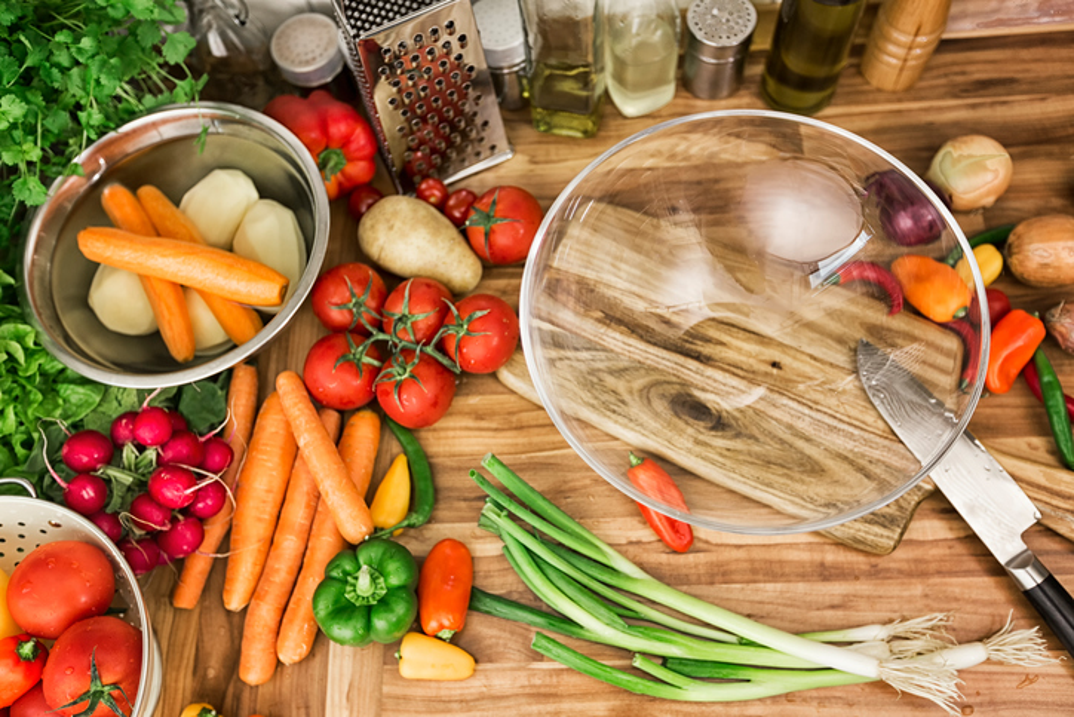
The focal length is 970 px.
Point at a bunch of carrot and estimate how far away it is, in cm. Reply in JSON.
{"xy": [285, 515], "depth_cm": 66.9}
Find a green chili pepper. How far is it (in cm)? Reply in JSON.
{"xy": [419, 481], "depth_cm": 65.8}
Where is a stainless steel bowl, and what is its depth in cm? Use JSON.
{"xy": [172, 174], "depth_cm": 70.5}
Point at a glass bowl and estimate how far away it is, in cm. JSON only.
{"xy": [743, 319], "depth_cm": 63.6}
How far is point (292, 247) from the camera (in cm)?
69.1
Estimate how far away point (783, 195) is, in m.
0.63
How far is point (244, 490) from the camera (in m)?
0.67
